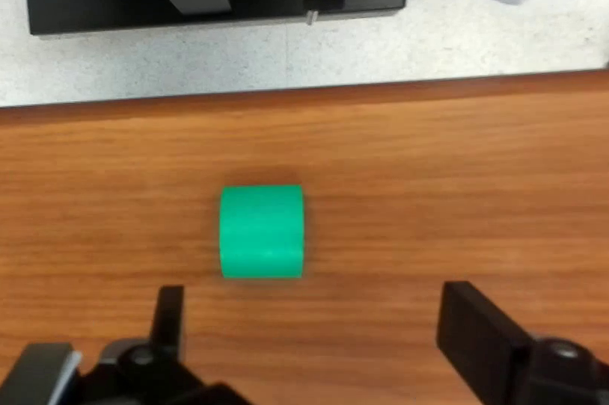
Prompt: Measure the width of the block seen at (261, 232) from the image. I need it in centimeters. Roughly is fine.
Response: The block seen at (261, 232): about 3 centimeters.

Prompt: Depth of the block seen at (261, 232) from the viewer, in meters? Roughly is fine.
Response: Roughly 0.19 meters.

